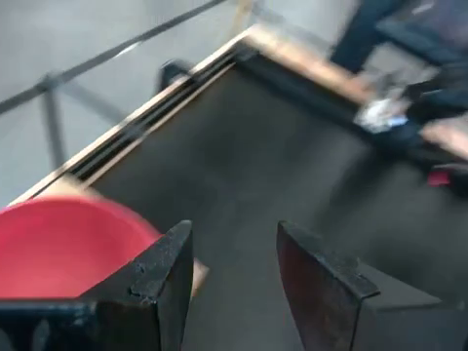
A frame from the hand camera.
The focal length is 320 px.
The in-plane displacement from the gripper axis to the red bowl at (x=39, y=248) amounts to 0.154m to the left and 0.092m down.
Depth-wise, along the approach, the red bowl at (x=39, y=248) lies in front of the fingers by 0.134m.
